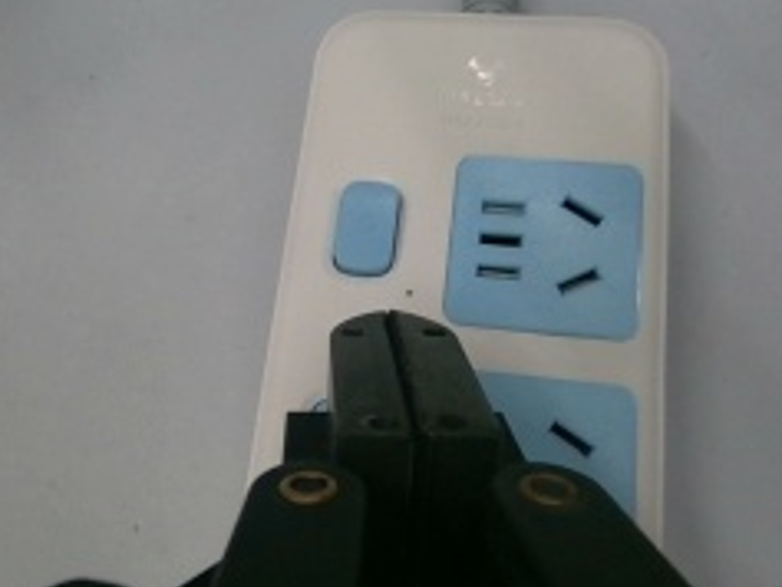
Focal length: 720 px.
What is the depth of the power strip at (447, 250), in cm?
13.1
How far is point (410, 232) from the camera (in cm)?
13.5
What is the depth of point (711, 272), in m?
0.15
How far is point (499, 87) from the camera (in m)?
0.14
